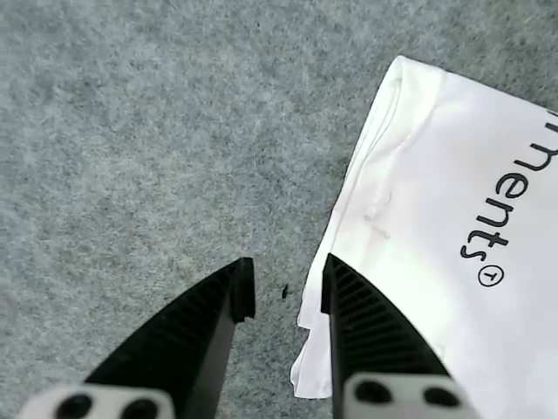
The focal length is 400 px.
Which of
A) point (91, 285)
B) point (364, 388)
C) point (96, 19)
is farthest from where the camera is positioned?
point (91, 285)

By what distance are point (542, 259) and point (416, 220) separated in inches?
2.38

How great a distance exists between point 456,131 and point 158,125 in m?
0.123

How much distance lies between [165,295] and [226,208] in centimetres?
5.5

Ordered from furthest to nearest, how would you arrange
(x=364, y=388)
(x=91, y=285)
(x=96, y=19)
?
(x=91, y=285) > (x=96, y=19) > (x=364, y=388)

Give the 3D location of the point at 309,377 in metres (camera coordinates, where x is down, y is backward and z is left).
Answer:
(0.088, -0.205, -0.021)

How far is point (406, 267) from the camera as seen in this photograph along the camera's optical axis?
0.601 ft

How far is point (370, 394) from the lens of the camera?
0.246 ft

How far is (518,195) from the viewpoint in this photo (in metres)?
0.172

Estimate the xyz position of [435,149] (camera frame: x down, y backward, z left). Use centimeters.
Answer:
(-2.3, -16.6, -6.9)

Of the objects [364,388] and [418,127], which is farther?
[418,127]

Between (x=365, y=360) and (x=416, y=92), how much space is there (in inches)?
4.41

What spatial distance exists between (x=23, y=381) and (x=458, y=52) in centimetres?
26.4

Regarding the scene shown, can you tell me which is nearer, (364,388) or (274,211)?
(364,388)

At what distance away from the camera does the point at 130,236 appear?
184 mm

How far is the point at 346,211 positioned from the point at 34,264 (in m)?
0.149

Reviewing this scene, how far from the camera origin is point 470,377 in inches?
7.82

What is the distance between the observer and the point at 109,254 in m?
0.187

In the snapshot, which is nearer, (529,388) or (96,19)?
(96,19)

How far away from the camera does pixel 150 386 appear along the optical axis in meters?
0.077

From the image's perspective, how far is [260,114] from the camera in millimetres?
165

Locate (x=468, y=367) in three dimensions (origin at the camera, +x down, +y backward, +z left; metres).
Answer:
(0.080, -0.197, -0.099)

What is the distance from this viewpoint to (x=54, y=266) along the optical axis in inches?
7.48
